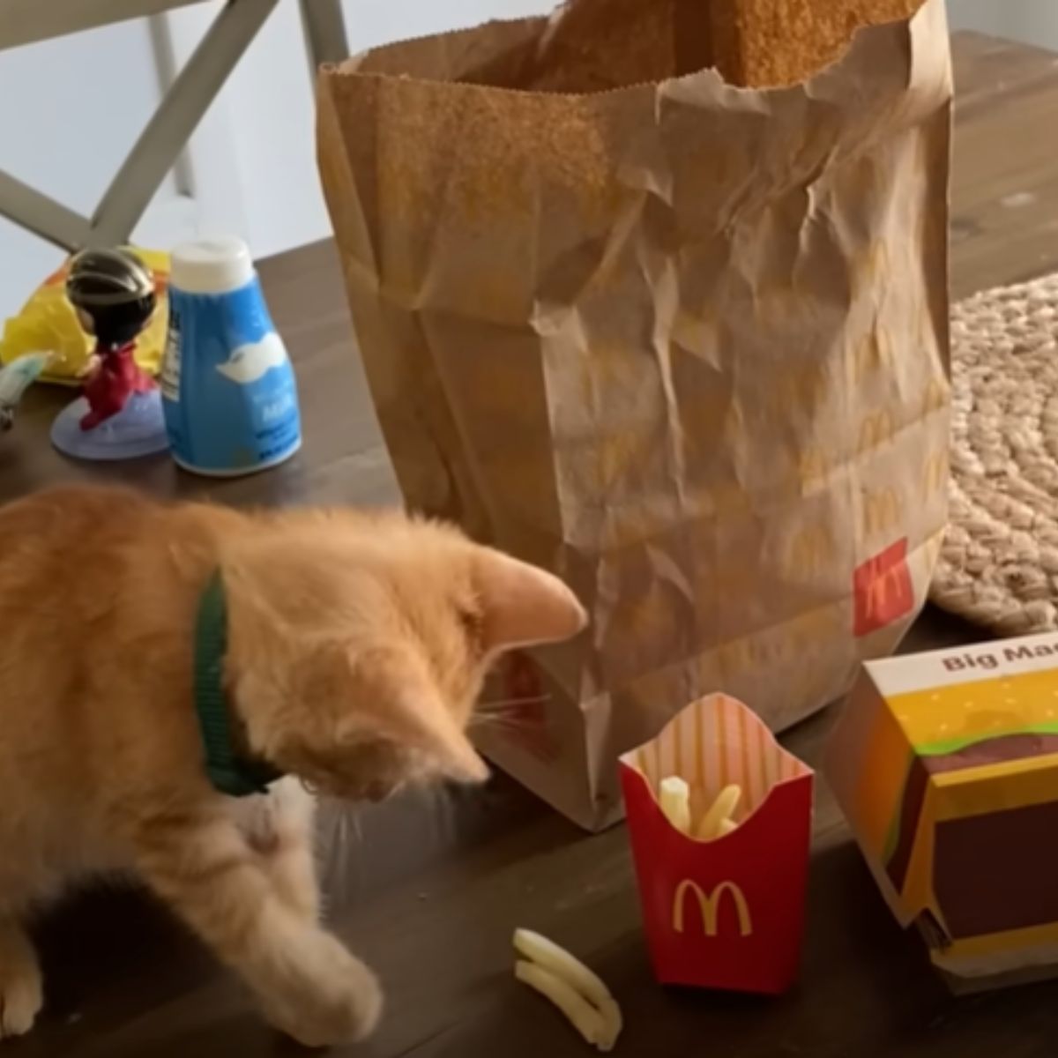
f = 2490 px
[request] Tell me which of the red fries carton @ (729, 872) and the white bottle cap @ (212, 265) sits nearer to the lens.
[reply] The red fries carton, by the look of it.
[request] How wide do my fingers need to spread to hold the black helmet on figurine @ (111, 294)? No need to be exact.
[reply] Just about 5cm.
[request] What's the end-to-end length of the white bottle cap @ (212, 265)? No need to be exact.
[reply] Somewhere around 4cm.
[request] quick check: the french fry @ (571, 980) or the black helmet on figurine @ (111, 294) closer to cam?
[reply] Going with the french fry.
